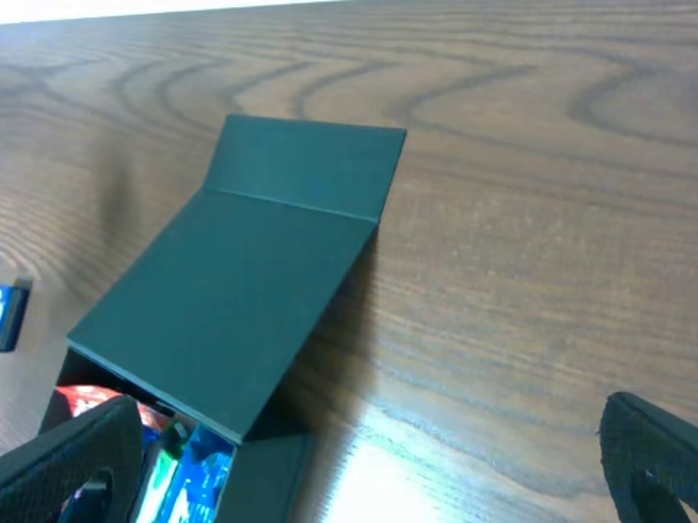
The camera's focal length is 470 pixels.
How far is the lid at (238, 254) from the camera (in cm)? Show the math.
Actual size ~ 25.4 cm
Endpoints: (152, 393), (320, 124)
Size in pixels = sqrt((320 - 152)**2 + (393 - 124)**2) = 317 px
Distance = focal length * actual size / size in pixels = 470 * 25.4 / 317 = 37.7 cm
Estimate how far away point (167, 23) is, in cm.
55.9
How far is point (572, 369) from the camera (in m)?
0.283
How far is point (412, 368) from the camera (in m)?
0.328
